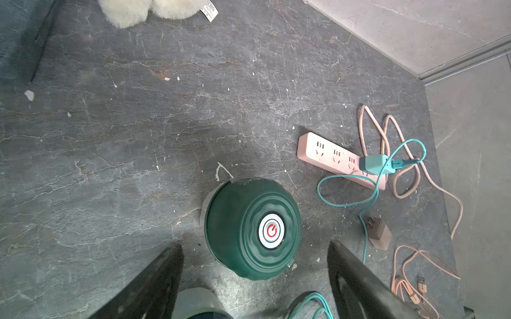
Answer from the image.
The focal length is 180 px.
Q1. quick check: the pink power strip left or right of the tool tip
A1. right

